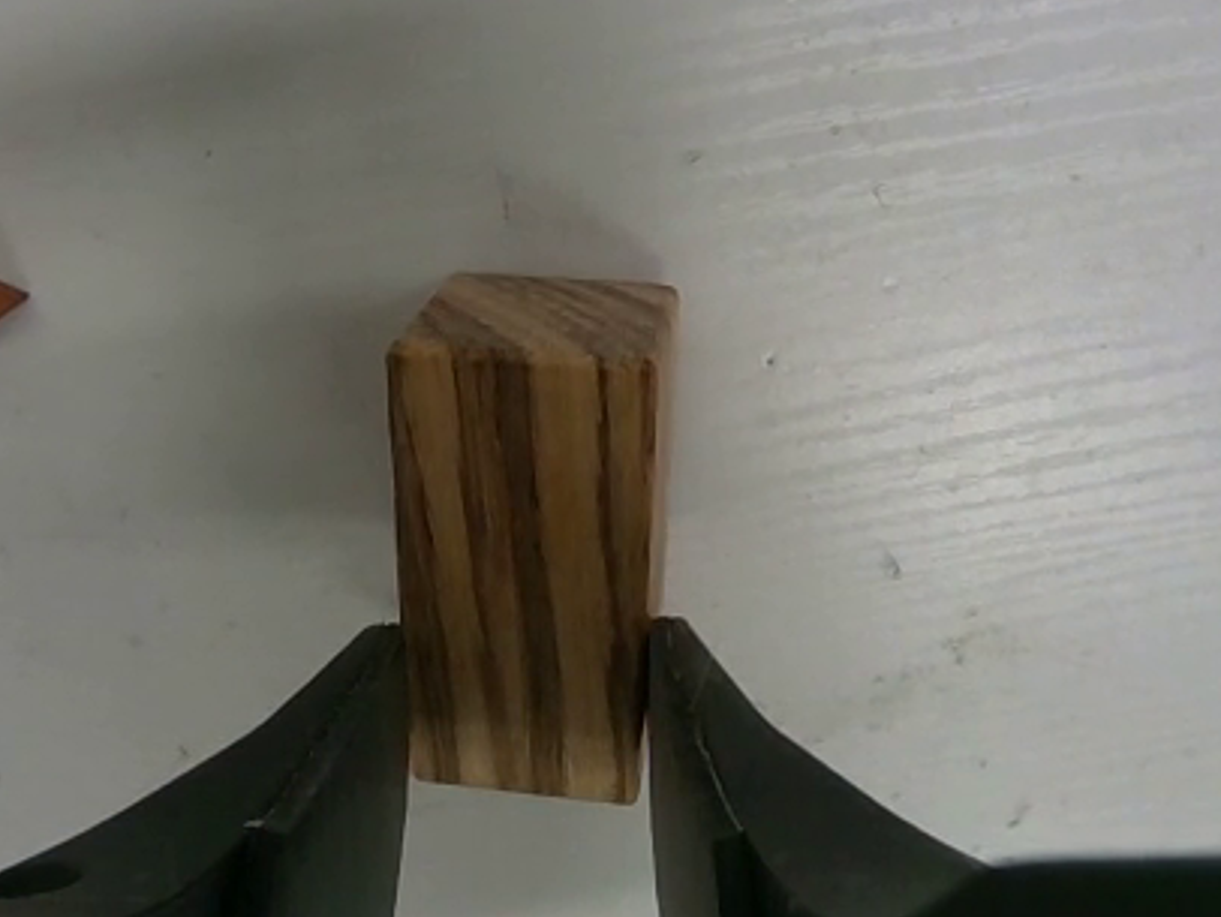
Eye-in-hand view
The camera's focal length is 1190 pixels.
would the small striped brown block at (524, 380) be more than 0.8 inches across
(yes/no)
yes
